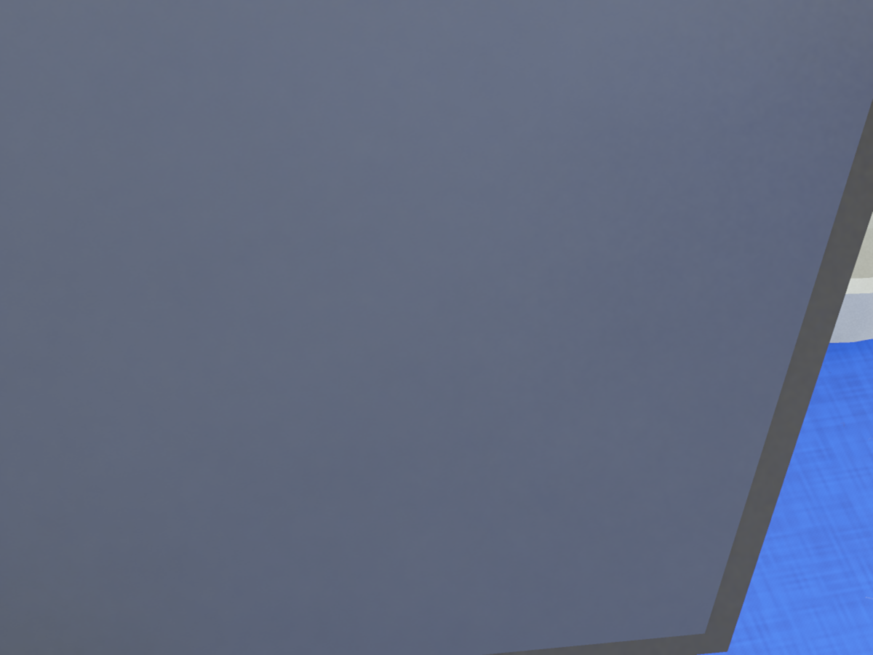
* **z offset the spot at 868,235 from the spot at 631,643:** 232mm
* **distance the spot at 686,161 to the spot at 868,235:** 385mm
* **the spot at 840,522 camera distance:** 807mm
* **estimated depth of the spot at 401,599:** 592mm
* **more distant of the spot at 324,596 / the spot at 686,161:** the spot at 324,596
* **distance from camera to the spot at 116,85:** 446mm
